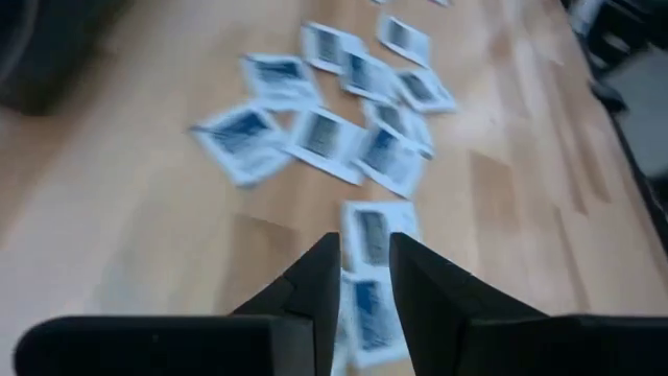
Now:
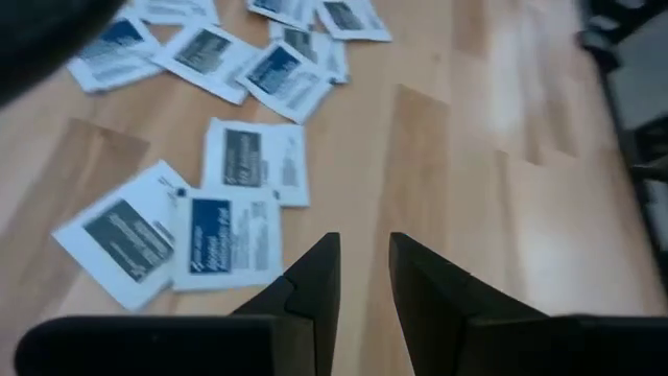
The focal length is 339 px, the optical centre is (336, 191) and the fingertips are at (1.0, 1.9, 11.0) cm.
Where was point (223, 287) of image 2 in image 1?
[386, 359]
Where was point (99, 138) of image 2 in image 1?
[259, 232]
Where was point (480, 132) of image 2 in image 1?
[537, 188]
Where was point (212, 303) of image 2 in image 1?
[381, 375]
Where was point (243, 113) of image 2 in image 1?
[364, 193]
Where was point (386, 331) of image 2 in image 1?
out of view
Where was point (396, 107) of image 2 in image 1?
[473, 173]
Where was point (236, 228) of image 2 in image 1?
[385, 304]
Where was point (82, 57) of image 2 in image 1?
[227, 152]
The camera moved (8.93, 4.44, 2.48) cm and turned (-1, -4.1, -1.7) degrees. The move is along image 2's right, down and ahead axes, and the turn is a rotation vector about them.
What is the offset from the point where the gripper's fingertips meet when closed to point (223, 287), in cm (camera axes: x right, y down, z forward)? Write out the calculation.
Same point in image 1: (386, 359)
Lens distortion: small
With the camera's turn undone = (386, 359) rotated by (1, 4.1, 1.7) degrees = (406, 356)
Parallax in x = 406 − 223 = 183 px
Pixels from centre = 406 − 336 = 70 px
Depth = (focal length × move right − pixels from centre × move ahead) / parallax = (339 × 8.93 − 70 × 2.48) / 183 = (3027.27 − 173.6) / 183 = 2853.67 / 183 = 15.6 cm
Right of the camera = (x − centre x) × depth / focal length = (223 − 336) × 15.6 / 339 = -5.2 cm
Down from the camera = (y − centre y) × depth / focal length = (287 − 191) × 15.6 / 339 = 4.4 cm
Offset = (right, down, depth) − fingertips = (-5.2, 4.4, 15.6) − (1.0, 1.9, 11.0) = (-6.2, 2.5, 4.6) cm
Would the fingertips close on that exact spot? no
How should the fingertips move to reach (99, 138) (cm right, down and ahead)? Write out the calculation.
Same point in image 1: (259, 232)
Lens distortion: small
With the camera's turn undone = (259, 232) rotated by (1, 4.1, 1.7) degrees = (283, 224)
Parallax in x = 283 − 99 = 184 px
Pixels from centre = 283 − 336 = -53 px
Depth = (focal length × move right − pixels from centre × move ahead) / parallax = (339 × 8.93 − (-53) × 2.48) / 184 = (3027.27 − (-131.44)) / 184 = 3158.71 / 184 = 17.2 cm
Right of the camera ≈ -12.2 cm
Down from the camera ≈ -2.7 cm
Offset = (right, down, depth) − fingertips = (-12.2, -2.7, 17.2) − (1.0, 1.9, 11.0) = (-13.2, -4.6, 6.2) cm
Would the fingertips close on that exact spot? no
